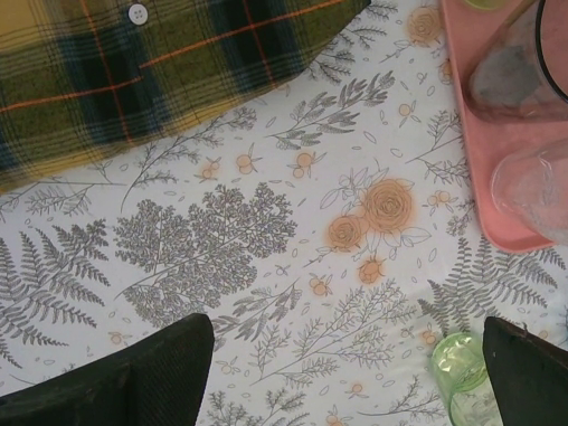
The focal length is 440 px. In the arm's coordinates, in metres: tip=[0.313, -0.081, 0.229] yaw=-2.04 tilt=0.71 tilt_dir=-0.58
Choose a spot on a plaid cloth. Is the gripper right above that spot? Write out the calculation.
Plaid cloth: pixel (90, 84)
Where the gripper would land: (324, 248)
Gap right in the picture ≈ -0.163 m
Gap up in the picture ≈ 0.123 m
Picture right, in the arm's axes = (cos(yaw), sin(yaw)) = (cos(-2.04), sin(-2.04)) = (-0.452, -0.892)
Picture up, in the arm's axes = (-sin(yaw), cos(yaw)) = (0.892, -0.452)
Move = gap right × picture right + gap up × picture up = -0.163 × (-0.452, -0.892) + 0.123 × (0.892, -0.452) = (0.183, 0.090) m
Target = tip + move = (0.313, -0.081) + (0.183, 0.090) = (0.496, 0.009) m
Distance to move = √(0.183² + 0.090²) = 0.204 m
Lined up (within 0.02 m)? 0.204 ≥ 0.02, so no
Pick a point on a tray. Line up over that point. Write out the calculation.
Tray: pixel (470, 27)
Where the gripper would land: (324, 248)
Gap right in the picture ≈ 0.116 m
Gap up in the picture ≈ 0.172 m
Picture right, in the arm's axes = (cos(yaw), sin(yaw)) = (cos(-2.04), sin(-2.04)) = (-0.452, -0.892)
Picture up, in the arm's axes = (-sin(yaw), cos(yaw)) = (0.892, -0.452)
Move = gap right × picture right + gap up × picture up = 0.116 × (-0.452, -0.892) + 0.172 × (0.892, -0.452) = (0.101, -0.181) m
Target = tip + move = (0.313, -0.081) + (0.101, -0.181) = (0.414, -0.262) m
Distance to move = √(0.101² + (-0.181)²) = 0.207 m
Lined up before moving (within 0.02 m)? 0.207 ≥ 0.02, so no
